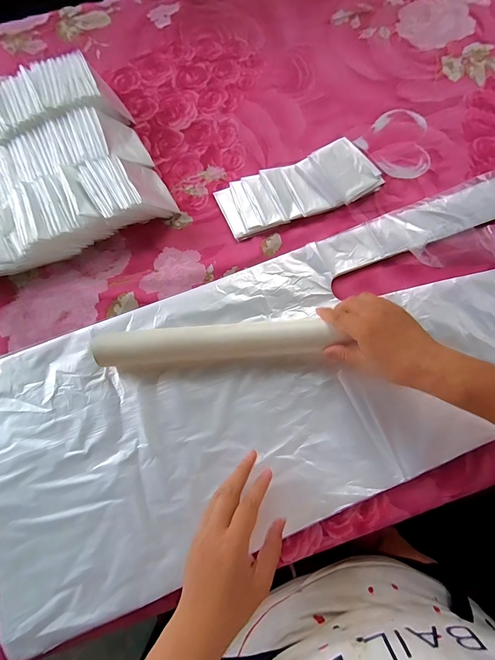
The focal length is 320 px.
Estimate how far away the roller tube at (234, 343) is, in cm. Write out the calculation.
Opposite edges: (92, 355), (346, 337)
Actual size ≈ 28.8 cm
Size in pixels = √((346 − 92)² + (355 − 337)²) = 255 px
Depth = focal length × actual size ÷ size in pixels = 320 × 28.8 ÷ 255 = 36.1 cm
